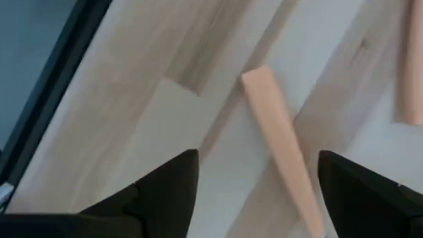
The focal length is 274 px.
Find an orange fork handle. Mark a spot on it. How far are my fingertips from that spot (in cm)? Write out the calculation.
Where the fingertips would meet: pixel (260, 162), depth ≈ 10.9 cm
Orange fork handle: pixel (279, 148), depth ≈ 16.9 cm
Forward = object depth - fingertip depth = 16.9 - 10.9 = 6.0 cm
Right of the fingertips ≈ 1.8 cm
Down from the fingertips ≈ 0.1 cm
Total distance = √(forward² + right² + down²) = √(6.0² + 1.8² + 0.1²) = 6.3 cm
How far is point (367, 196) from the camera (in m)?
0.073
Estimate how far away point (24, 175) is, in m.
0.188
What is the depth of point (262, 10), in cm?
17.1
